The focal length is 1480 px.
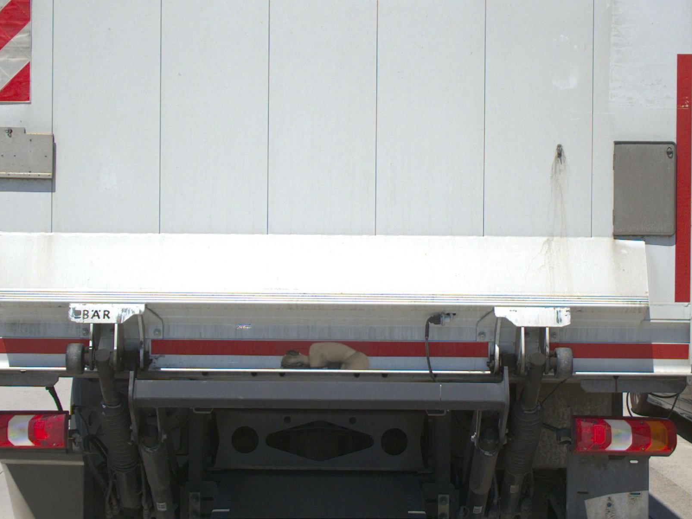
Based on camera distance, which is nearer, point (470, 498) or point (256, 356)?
point (256, 356)

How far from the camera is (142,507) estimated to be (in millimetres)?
5123

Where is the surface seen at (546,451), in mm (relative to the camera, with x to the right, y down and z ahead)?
(801, 764, 5956)

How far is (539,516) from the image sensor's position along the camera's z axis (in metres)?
4.95

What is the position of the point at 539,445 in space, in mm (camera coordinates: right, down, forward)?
(747, 714, 5740)

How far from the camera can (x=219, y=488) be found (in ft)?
17.5

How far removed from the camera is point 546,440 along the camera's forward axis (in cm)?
595

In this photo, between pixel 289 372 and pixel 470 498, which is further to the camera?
pixel 470 498

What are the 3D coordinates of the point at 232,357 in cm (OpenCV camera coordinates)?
(-37, 32, 478)

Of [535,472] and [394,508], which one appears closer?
[394,508]

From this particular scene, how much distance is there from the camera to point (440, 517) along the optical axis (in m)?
5.10

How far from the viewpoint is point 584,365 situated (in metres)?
4.81

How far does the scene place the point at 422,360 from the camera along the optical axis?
476cm

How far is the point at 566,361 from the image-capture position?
479 cm

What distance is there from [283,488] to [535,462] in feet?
3.73

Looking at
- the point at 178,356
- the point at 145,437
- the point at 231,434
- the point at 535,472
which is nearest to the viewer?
the point at 178,356

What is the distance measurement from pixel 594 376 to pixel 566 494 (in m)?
0.68

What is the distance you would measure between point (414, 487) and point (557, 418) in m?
0.87

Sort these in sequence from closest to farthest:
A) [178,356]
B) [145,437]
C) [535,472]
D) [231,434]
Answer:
[178,356] < [231,434] < [535,472] < [145,437]

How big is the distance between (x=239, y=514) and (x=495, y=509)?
931 mm

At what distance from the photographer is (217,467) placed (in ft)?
18.2

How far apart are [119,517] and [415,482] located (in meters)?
1.04

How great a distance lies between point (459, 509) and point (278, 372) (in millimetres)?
971
